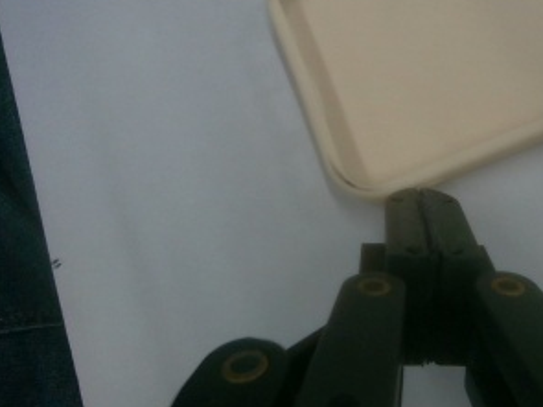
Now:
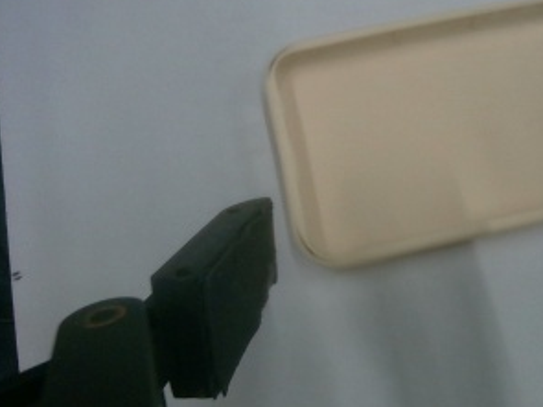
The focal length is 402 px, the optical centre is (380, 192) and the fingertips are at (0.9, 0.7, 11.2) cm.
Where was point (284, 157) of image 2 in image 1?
[305, 88]
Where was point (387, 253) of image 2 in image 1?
[440, 170]
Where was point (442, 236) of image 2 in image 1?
[504, 141]
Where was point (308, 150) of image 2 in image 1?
[330, 74]
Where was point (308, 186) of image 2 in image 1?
[336, 115]
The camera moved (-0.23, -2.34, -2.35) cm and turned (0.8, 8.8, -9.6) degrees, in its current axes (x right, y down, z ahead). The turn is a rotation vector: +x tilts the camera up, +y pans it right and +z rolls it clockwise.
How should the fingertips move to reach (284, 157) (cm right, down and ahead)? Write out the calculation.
Same point in image 1: (305, 88)
Lens distortion: small
Without the rotation = (305, 88) rotated by (-0.8, -8.8, 9.6) degrees = (258, 73)
Parallax in y = 73 − 157 = -84 px
Pixels from centre = 73 − 192 = -119 px
Depth = (focal length × move down − pixels from centre × move ahead) / parallax = (402 × (-2.34) − (-119) × (-2.35)) / (-84) = (-940.68 − 279.65) / (-84) = -1220.33 / (-84) = 14.5 cm
Right of the camera = (x − centre x) × depth / focal length = (284 − 380) × 14.5 / 402 = -3.5 cm
Down from the camera = (y − centre y) × depth / focal length = (157 − 192) × 14.5 / 402 = -1.3 cm
Offset = (right, down, depth) − fingertips = (-3.5, -1.3, 14.5) − (0.9, 0.7, 11.2) = (-4.4, -2.0, 3.3) cm
Would the fingertips close on that exact spot? no
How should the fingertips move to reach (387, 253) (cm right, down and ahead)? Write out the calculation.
Same point in image 1: (440, 170)
Lens distortion: small
Without the rotation = (440, 170) rotated by (-0.8, -8.8, 9.6) degrees = (380, 181)
Parallax in y = 181 − 253 = -72 px
Pixels from centre = 181 − 192 = -11 px
Depth = (focal length × move down − pixels from centre × move ahead) / parallax = (402 × (-2.34) − (-11) × (-2.35)) / (-72) = (-940.68 − 25.85) / (-72) = -966.53 / (-72) = 13.4 cm
Right of the camera = (x − centre x) × depth / focal length = (387 − 380) × 13.4 / 402 = 0.2 cm
Down from the camera = (y − centre y) × depth / focal length = (253 − 192) × 13.4 / 402 = 2.0 cm
Offset = (right, down, depth) − fingertips = (0.2, 2.0, 13.4) − (0.9, 0.7, 11.2) = (-0.7, 1.3, 2.2) cm
Would the fingertips close on that exact spot? no
